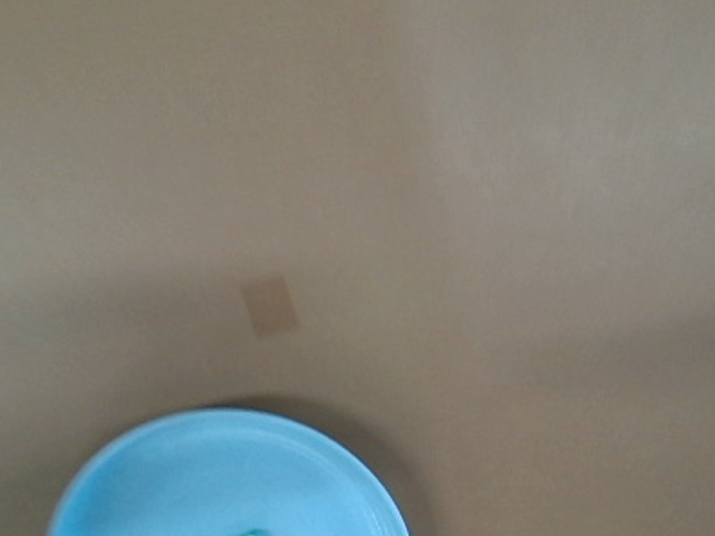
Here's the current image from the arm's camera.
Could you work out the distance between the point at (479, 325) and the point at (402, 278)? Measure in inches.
Roughly 1.9 inches in a straight line.

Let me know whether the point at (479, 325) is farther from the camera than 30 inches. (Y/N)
N

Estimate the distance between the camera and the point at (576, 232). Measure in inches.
Maybe 14.2 inches.

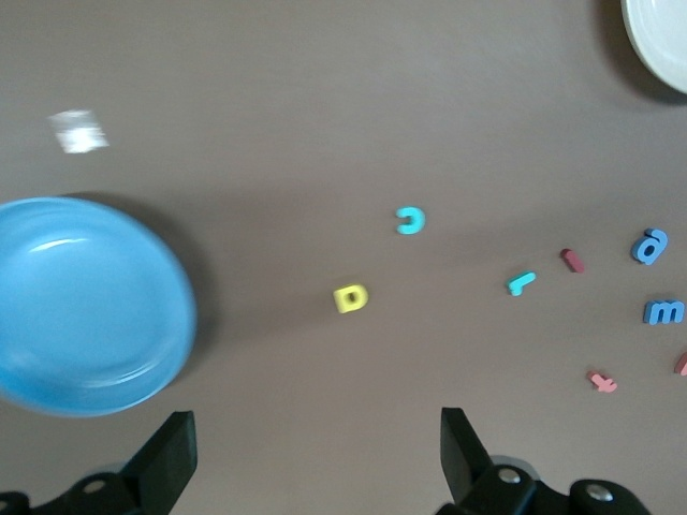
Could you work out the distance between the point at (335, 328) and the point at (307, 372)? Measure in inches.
Roughly 2.2 inches in a straight line.

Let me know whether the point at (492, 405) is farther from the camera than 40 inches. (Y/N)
N

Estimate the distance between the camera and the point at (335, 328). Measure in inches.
Maybe 15.8 inches.

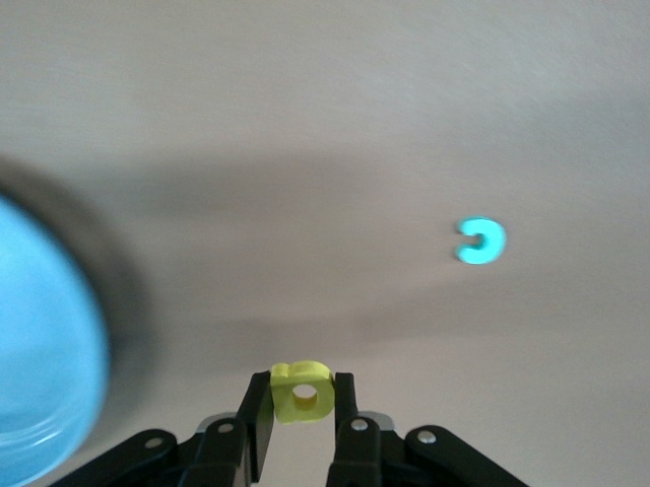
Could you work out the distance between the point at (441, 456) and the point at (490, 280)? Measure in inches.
Roughly 5.3 inches in a straight line.

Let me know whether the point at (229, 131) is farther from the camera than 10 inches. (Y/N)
N

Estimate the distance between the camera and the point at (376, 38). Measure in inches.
Maybe 7.1 inches.

